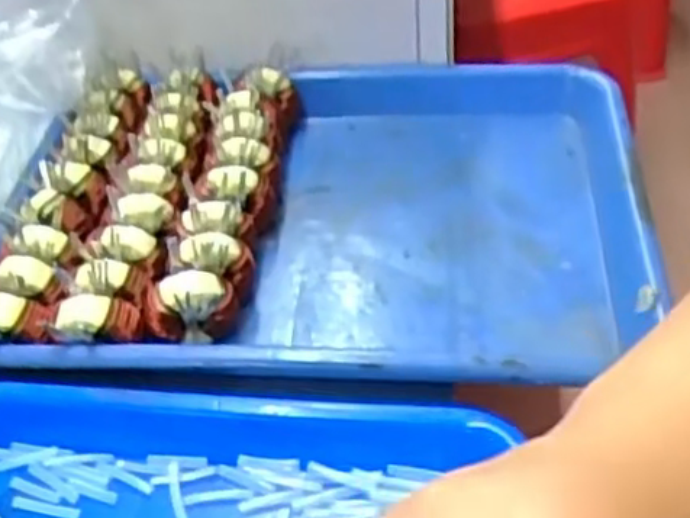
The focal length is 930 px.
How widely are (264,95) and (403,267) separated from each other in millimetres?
141

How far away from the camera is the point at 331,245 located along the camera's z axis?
48.1cm

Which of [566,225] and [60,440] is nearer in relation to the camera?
[60,440]

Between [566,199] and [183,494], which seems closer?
[183,494]

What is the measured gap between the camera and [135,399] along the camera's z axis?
37.7 cm

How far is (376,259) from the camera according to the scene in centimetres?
47.4

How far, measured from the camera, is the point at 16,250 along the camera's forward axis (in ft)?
1.448

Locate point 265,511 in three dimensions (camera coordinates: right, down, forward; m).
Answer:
(-0.031, 0.100, 0.363)

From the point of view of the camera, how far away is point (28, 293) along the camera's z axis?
0.427m

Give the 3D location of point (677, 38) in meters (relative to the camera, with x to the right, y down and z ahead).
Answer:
(0.645, -0.429, 1.891)

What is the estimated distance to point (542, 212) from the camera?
0.500 m

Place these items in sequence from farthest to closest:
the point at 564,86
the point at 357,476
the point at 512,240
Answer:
the point at 564,86 → the point at 512,240 → the point at 357,476

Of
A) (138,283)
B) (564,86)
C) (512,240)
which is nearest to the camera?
(138,283)

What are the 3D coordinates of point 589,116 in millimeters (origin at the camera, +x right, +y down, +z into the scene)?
(139, -81, 550)

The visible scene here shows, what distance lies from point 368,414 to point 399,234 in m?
0.137

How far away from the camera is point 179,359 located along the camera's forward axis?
396 mm

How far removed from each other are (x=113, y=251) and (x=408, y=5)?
0.226 metres

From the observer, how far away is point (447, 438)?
36.7 cm

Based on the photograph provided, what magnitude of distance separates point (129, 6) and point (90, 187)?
0.132 meters

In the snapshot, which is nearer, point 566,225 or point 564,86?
point 566,225

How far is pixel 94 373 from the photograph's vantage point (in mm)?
395

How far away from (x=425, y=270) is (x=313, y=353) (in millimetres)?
94

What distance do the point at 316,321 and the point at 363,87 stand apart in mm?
182
